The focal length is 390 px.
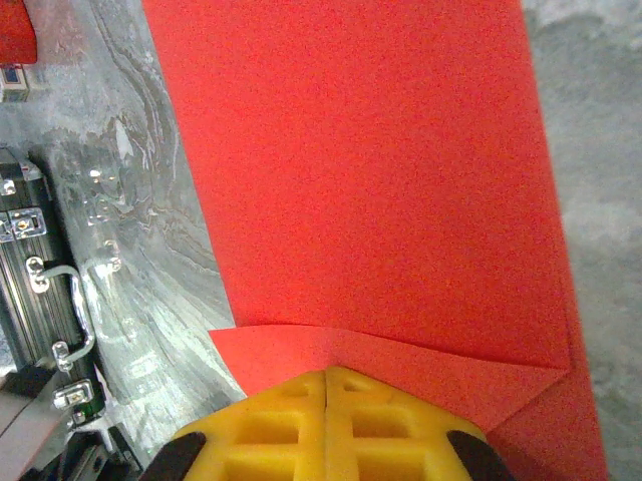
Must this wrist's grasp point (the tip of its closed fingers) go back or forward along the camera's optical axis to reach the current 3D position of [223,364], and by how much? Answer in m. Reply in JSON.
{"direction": "forward", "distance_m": 0.057}

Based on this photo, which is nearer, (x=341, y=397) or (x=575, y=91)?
(x=575, y=91)

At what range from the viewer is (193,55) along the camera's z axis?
10.4 cm

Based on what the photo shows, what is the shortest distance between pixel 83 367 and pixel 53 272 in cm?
11.7

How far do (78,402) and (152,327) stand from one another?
29.9cm

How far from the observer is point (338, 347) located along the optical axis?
0.09 m

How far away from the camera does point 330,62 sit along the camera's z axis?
69mm

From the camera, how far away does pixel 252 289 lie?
113mm

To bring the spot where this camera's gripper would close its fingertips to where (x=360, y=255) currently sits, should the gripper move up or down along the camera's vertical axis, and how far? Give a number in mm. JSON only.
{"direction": "up", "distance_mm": 33}

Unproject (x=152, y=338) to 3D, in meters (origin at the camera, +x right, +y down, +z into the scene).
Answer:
(-0.098, 0.056, 0.226)

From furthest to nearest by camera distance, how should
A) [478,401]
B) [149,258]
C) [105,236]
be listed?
1. [105,236]
2. [149,258]
3. [478,401]

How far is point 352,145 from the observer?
0.07 m

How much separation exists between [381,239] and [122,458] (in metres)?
0.52

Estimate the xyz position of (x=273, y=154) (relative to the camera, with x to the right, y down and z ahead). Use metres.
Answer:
(-0.011, -0.020, 0.089)

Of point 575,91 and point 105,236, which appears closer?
point 575,91

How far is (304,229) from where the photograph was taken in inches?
3.44

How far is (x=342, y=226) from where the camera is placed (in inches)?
3.06

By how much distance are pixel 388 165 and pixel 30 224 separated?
40.4 centimetres

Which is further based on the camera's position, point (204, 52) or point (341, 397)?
point (204, 52)

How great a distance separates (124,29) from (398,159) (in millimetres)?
131

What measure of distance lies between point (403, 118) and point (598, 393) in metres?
0.05

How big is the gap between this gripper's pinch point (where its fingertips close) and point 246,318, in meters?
0.04

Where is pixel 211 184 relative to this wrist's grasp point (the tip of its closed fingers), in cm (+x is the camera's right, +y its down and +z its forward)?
(-3.4, -5.2, 2.2)

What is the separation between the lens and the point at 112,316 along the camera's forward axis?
309 mm

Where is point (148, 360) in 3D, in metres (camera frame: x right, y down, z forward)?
(-0.111, 0.077, 0.250)

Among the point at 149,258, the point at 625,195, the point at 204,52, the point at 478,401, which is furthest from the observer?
the point at 149,258

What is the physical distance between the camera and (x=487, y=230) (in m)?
0.06
